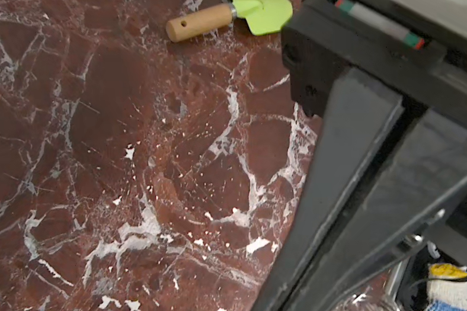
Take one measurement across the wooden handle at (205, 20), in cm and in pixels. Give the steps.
Real size ≈ 8.5 cm
Edge pixels: (167, 33), (232, 12)
Size in the image = √((232 − 167)² + (33 − 12)²) = 68 px
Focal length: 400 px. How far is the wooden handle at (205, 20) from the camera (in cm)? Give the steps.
Depth = focal length × real size ÷ size in the image = 400 × 8.5 ÷ 68 = 50.0 cm
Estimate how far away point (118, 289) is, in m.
0.36
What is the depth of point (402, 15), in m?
0.12
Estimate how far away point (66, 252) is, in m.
0.36
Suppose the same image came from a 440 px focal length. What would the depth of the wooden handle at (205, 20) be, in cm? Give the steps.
Depth = focal length × real size ÷ size in the image = 440 × 8.5 ÷ 68 = 55.0 cm
